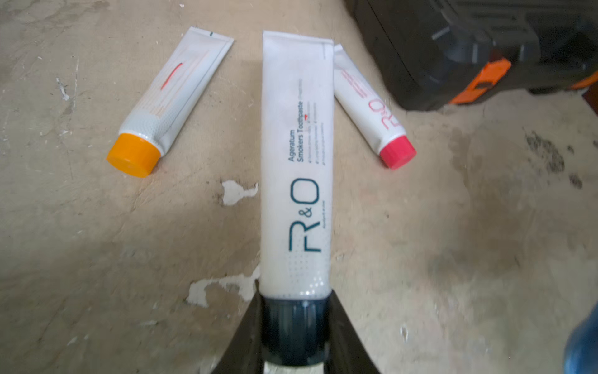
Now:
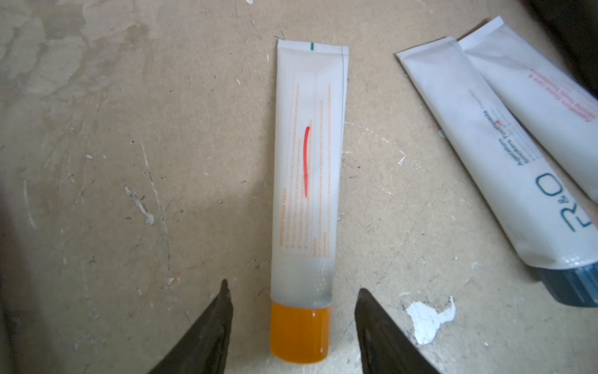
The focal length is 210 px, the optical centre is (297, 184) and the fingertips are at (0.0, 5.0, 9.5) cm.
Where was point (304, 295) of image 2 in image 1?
[137, 129]
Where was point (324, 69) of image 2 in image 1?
[210, 43]
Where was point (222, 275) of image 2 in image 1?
[102, 137]
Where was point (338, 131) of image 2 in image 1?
[202, 71]
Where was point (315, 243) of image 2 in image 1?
[153, 108]
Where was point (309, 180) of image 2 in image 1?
[167, 83]
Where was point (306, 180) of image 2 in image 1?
[165, 83]
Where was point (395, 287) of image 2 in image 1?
[219, 169]
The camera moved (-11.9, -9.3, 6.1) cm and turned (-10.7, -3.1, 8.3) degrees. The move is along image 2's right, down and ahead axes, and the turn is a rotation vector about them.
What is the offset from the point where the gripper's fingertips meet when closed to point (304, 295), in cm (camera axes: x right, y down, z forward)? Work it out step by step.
In image 1: (137, 129)
Lens distortion: small
With the camera's turn undone = (137, 129) rotated by (10.7, 3.1, -8.3) degrees = (137, 112)
Parallax in y = 112 - 295 = -183 px
Pixels from centre = 112 - 184 = -72 px
Depth = (focal length × move down - pixels from centre × move ahead) / parallax = (210 × (-9.3) - (-72) × 6.1) / (-183) = (-1953 - (-439.2)) / (-183) = -1513.8 / (-183) = 8.3 cm
Right of the camera ≈ 0.3 cm
Down from the camera ≈ 4.1 cm
From the fingertips = (right, down, depth) - fingertips = (0.3, 4.1, 8.3) - (0.0, 5.0, 9.5) = (0.3, -0.9, -1.2) cm
Between the fingers? maybe
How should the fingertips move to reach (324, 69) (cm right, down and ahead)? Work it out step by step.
In image 1: (210, 43)
Lens distortion: small
With the camera's turn undone = (210, 43) rotated by (10.7, 3.1, -8.3) degrees = (186, -2)
Parallax in x = 186 - 324 = -138 px
Pixels from centre = 186 - 297 = -111 px
Depth = (focal length × move right - pixels from centre × move ahead) / parallax = (210 × (-11.9) - (-111) × 6.1) / (-138) = (-2499 - (-677.1)) / (-138) = -1821.9 / (-138) = 13.2 cm
Right of the camera ≈ 1.7 cm
Down from the camera ≈ -6.8 cm
From the fingertips = (right, down, depth) - fingertips = (1.7, -6.8, 13.2) - (0.0, 5.0, 9.5) = (1.7, -11.8, 3.7) cm
Between the fingers? no
